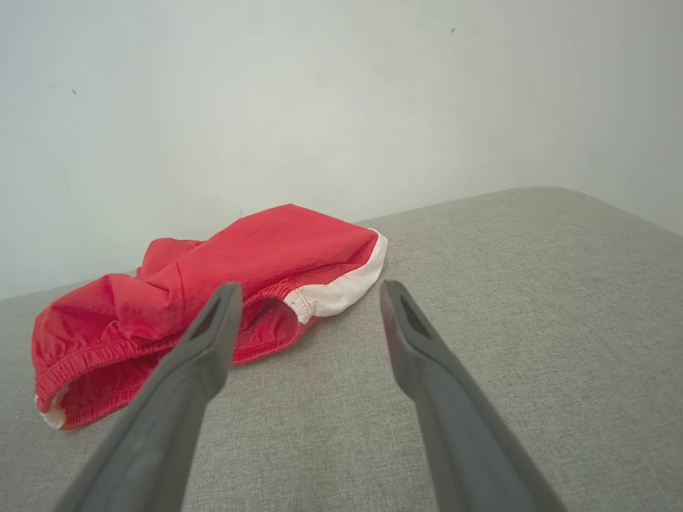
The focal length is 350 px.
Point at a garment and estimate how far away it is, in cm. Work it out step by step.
Location: (304, 258)
Edge pixels: (34, 364), (379, 234)
Size in the image = sqrt((379 - 34)^2 + (364 - 234)^2) = 369 px
Actual size ≈ 27.9 cm
Depth = focal length * actual size / size in the image = 350 * 27.9 / 369 = 26.5 cm
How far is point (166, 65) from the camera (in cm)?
51.0
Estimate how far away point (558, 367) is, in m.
0.209
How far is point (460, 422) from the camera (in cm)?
6.7
